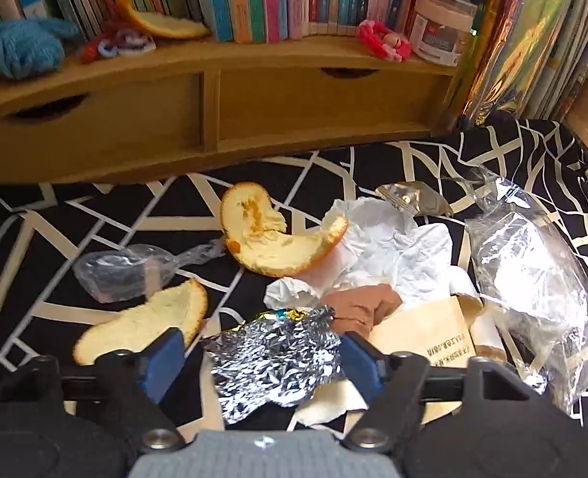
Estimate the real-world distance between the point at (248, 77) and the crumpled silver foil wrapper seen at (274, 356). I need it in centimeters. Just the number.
19.0
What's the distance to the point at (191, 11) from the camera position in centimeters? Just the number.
22.9
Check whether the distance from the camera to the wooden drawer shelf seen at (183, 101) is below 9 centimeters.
No.
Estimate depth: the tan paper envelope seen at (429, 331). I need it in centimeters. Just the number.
18.4
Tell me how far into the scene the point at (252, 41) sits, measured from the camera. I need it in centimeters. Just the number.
23.2
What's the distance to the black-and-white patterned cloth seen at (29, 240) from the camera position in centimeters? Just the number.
18.6
